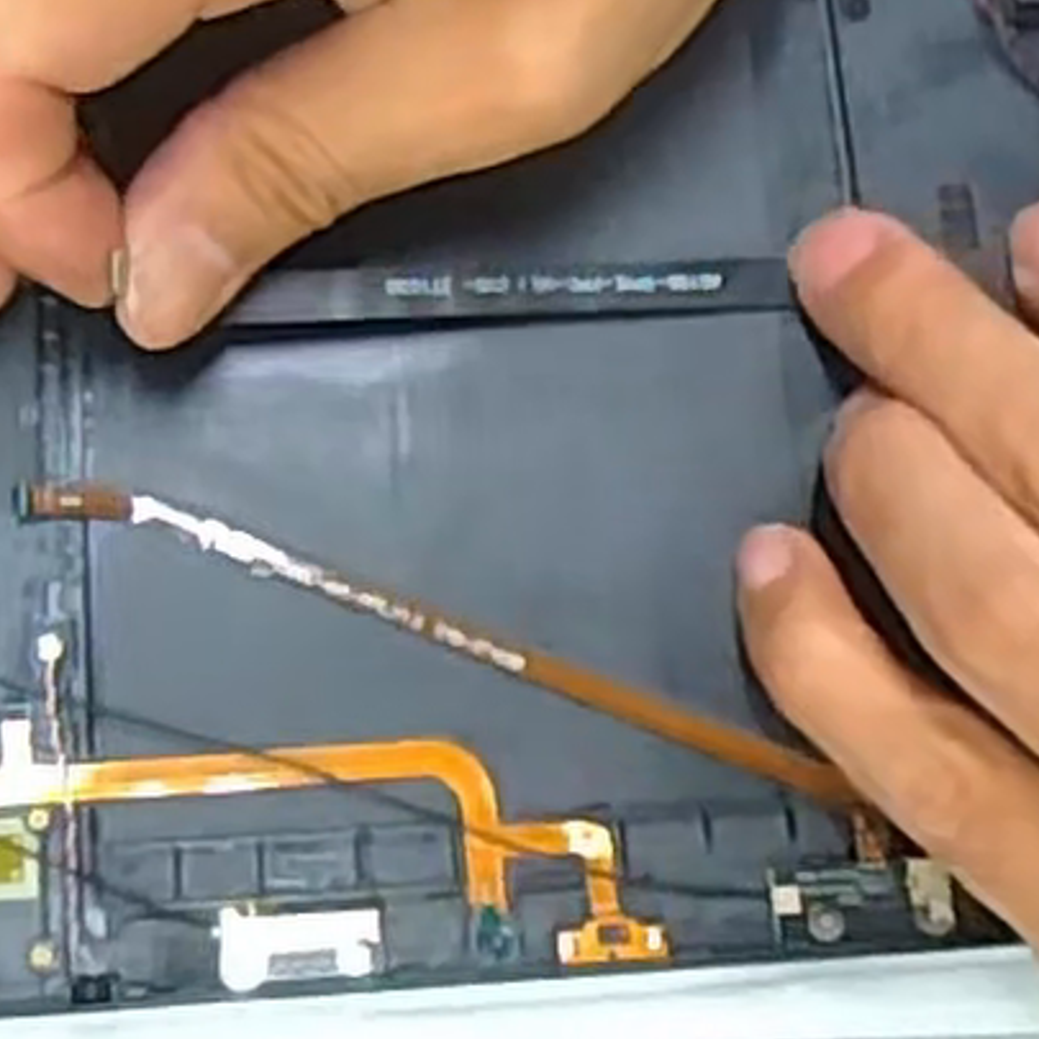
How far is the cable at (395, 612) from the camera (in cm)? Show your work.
Edges: (26, 485), (840, 776)
Actual size ≈ 11.6 cm
Size in pixels = sqrt((840 - 26)^2 + (776 - 485)^2) = 864 px
Focal length ≈ 1800 px
Depth = focal length * actual size / size in pixels = 1800 * 11.6 / 864 = 24.2 cm
